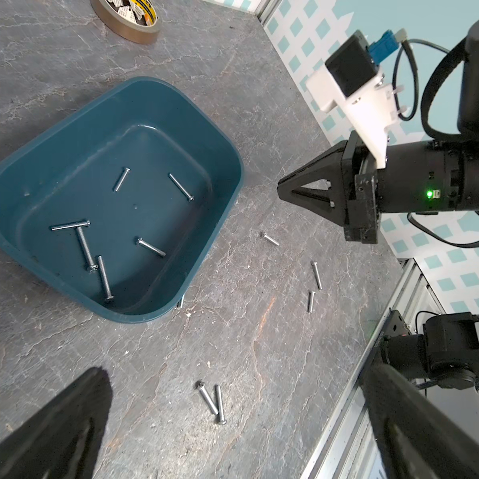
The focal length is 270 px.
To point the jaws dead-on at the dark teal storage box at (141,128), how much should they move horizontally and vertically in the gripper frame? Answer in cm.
left 11.9 cm, up 4.4 cm
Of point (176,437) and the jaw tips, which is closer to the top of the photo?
the jaw tips
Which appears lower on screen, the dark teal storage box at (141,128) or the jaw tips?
the jaw tips
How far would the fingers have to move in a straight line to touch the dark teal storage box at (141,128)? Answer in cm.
32.7 cm
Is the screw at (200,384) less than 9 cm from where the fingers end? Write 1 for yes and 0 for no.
0
